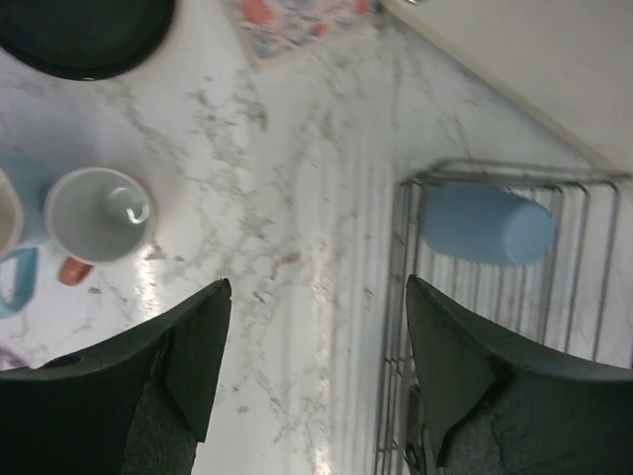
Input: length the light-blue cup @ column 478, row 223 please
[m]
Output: approx. 0.122 meters
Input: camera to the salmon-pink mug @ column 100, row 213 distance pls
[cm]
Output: approx. 31.7 centimeters
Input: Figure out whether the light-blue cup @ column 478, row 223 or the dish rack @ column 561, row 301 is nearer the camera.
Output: the light-blue cup
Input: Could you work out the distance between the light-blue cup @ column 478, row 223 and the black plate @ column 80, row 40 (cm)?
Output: approx. 35.4 centimeters
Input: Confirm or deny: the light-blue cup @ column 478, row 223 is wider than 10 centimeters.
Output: no
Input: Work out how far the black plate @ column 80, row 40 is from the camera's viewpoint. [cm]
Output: approx. 30.4 centimeters
